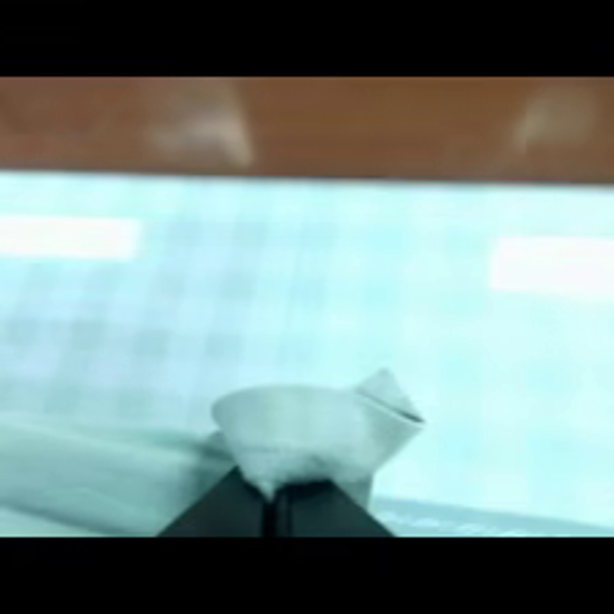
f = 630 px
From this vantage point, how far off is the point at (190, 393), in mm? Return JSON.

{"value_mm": 638}

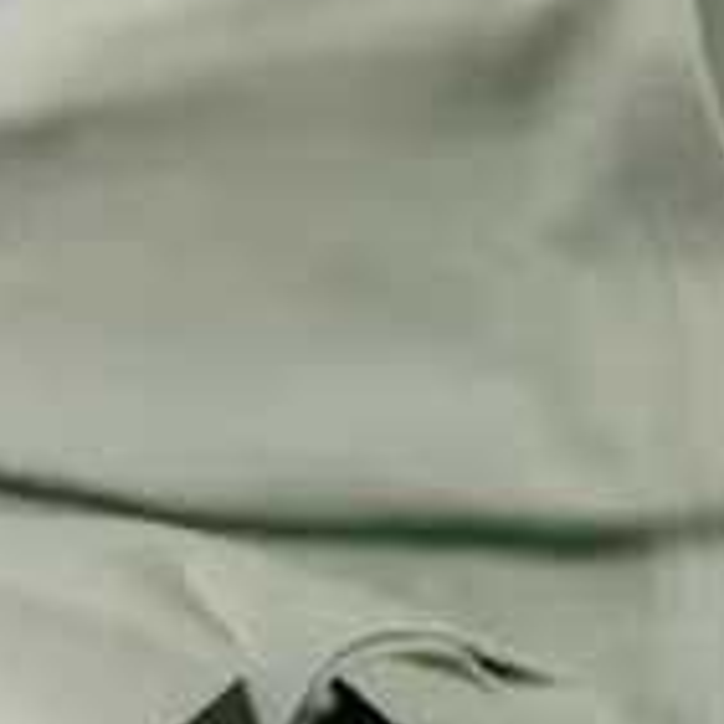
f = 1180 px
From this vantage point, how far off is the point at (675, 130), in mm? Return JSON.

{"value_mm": 250}

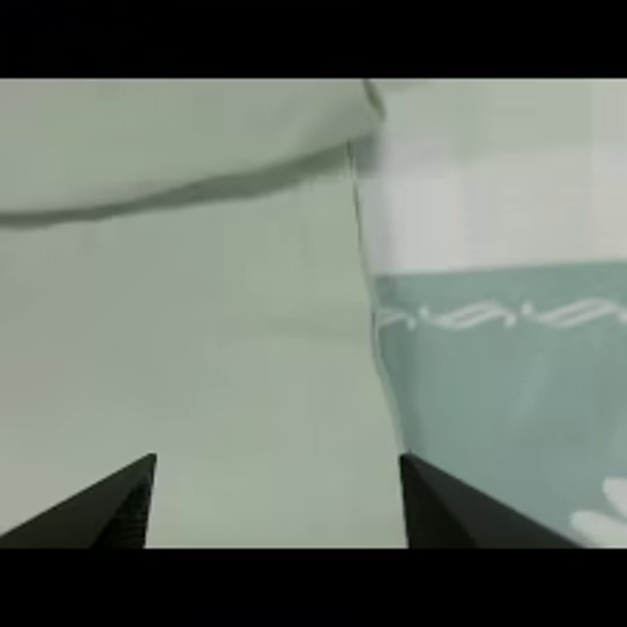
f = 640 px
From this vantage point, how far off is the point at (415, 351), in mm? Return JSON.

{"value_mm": 263}

